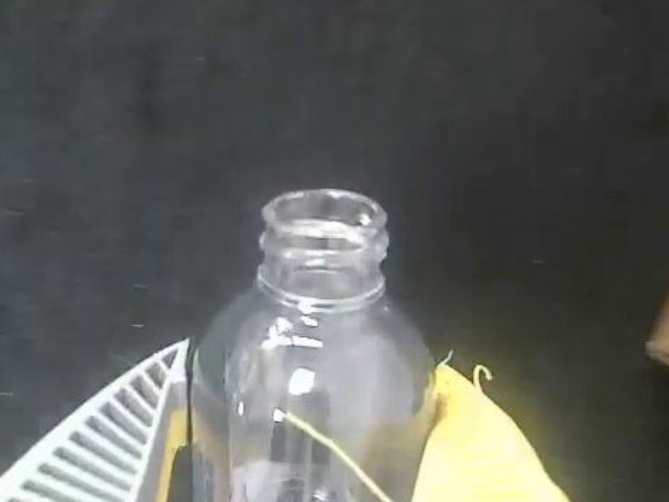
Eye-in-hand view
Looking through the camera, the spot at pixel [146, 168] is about 18.6 cm away.
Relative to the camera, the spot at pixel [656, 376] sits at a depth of 20.6 cm.
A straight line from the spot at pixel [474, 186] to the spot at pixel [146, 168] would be 9.6 cm long.
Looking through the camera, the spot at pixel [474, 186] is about 19.5 cm away.
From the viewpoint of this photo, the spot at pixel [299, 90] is 18.7 cm away.
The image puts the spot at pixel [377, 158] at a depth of 19.1 cm.
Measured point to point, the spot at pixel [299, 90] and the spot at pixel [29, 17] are 8.0 cm apart.
